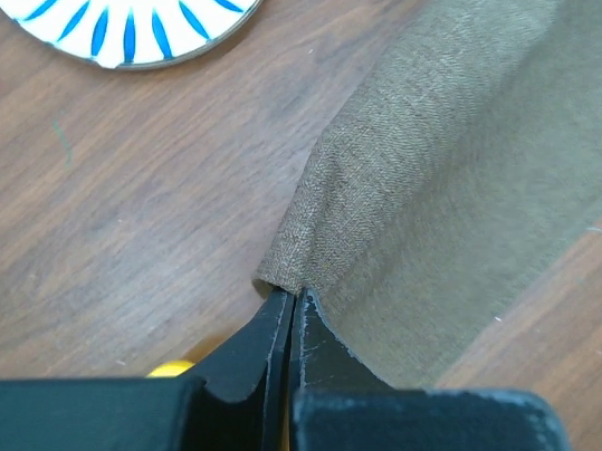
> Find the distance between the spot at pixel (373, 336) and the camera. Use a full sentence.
The range from the camera to the spot at pixel (373, 336) is 280 millimetres.
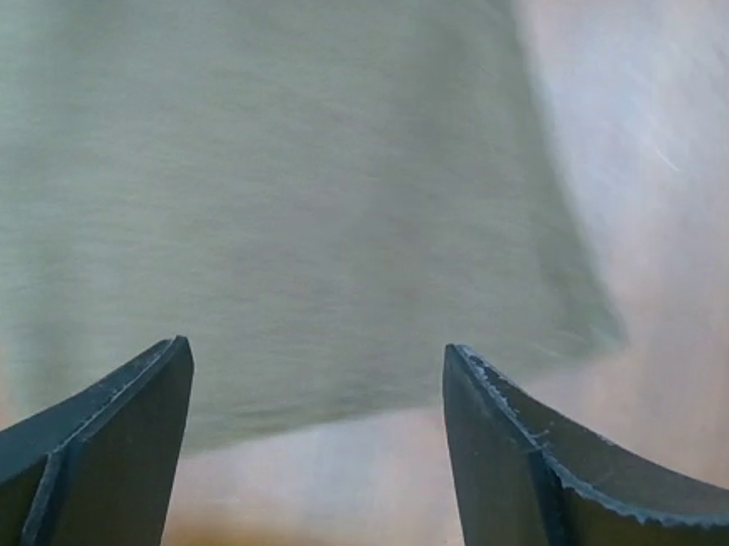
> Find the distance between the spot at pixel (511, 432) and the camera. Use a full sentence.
The range from the camera to the spot at pixel (511, 432) is 95 millimetres.
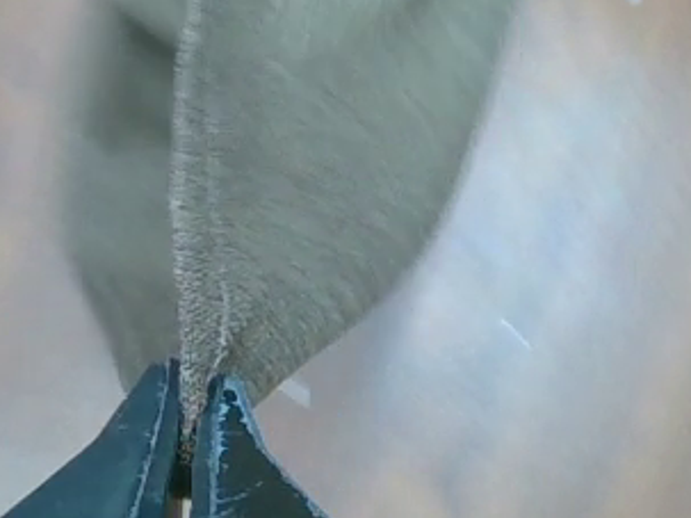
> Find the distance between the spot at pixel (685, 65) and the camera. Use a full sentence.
The range from the camera to the spot at pixel (685, 65) is 386 millimetres.
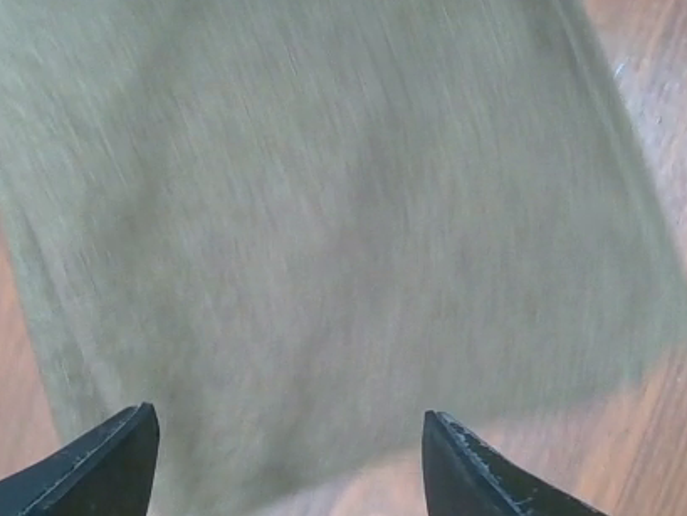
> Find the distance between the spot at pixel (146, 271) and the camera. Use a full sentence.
The range from the camera to the spot at pixel (146, 271) is 275 millimetres.
